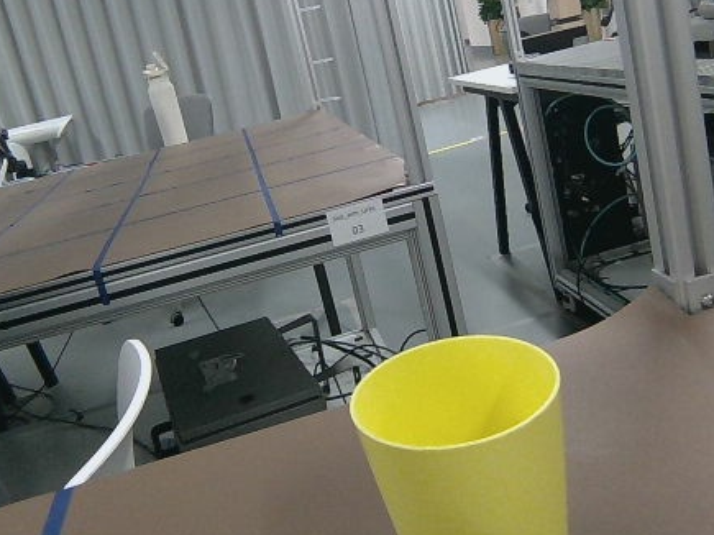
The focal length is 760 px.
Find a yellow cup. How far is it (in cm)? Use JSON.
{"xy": [458, 417], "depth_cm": 31.6}
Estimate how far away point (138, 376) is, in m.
0.780
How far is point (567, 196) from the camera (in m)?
2.513
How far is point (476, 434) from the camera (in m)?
0.317
